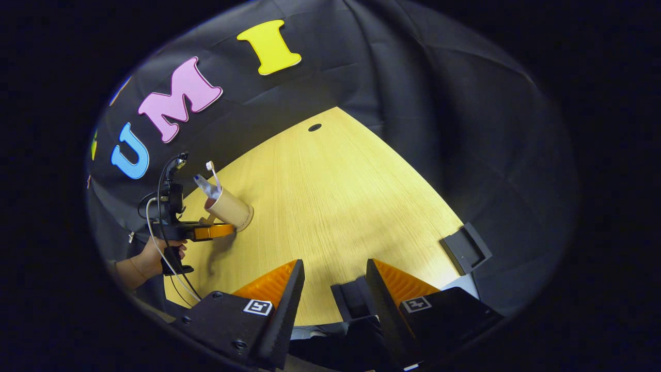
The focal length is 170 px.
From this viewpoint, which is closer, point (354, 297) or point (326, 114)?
point (354, 297)

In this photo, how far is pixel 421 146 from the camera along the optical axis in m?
0.606

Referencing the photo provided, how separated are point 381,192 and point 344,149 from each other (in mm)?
191

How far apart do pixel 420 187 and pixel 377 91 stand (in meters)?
0.552

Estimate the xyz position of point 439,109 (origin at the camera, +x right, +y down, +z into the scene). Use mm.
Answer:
(387, -333, 434)

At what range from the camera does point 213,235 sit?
0.924 ft

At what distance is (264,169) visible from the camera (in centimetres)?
51.8

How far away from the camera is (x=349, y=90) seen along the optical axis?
0.603 metres

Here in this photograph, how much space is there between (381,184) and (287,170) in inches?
10.66

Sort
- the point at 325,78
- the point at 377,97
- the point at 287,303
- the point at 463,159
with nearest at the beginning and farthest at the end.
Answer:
the point at 287,303 → the point at 463,159 → the point at 325,78 → the point at 377,97

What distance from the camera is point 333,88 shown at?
577mm

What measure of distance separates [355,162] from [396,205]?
0.525ft

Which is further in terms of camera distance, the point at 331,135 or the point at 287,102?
the point at 287,102

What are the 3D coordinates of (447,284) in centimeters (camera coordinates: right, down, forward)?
(15.5, 14.2, 14.6)

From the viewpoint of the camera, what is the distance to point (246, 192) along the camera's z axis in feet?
1.530

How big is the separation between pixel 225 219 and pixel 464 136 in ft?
2.507

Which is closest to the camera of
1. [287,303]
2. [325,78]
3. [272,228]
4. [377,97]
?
[287,303]

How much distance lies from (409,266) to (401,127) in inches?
24.10

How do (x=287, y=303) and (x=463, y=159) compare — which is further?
(x=463, y=159)

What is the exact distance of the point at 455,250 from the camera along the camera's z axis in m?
0.163

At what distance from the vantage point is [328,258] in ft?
0.804

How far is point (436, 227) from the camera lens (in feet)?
0.688

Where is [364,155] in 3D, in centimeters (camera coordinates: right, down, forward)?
(7.9, -9.6, 37.8)
